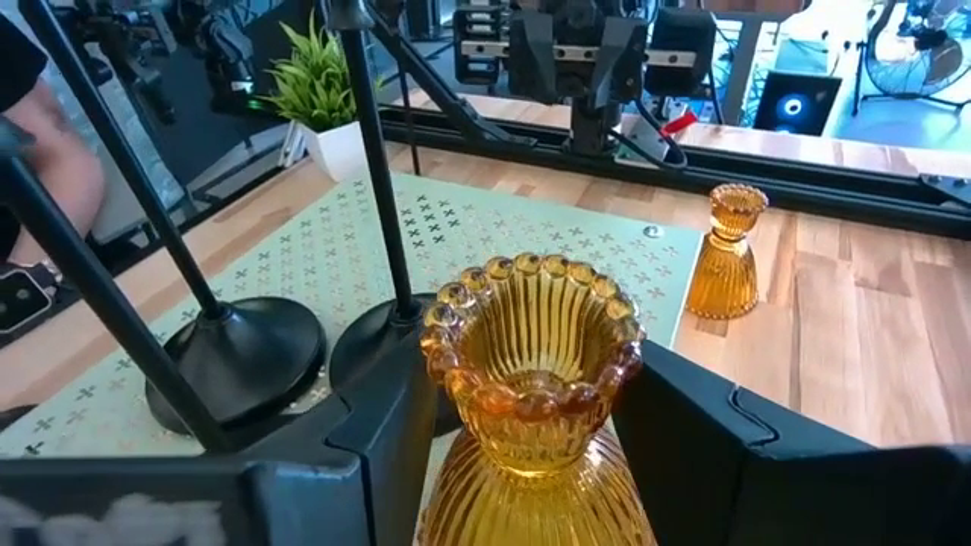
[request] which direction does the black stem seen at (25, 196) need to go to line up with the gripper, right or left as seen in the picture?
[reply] right
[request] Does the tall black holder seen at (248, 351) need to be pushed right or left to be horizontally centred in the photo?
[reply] right
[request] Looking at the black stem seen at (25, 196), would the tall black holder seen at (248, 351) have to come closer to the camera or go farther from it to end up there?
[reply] closer
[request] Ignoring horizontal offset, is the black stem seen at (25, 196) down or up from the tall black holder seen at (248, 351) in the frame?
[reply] up
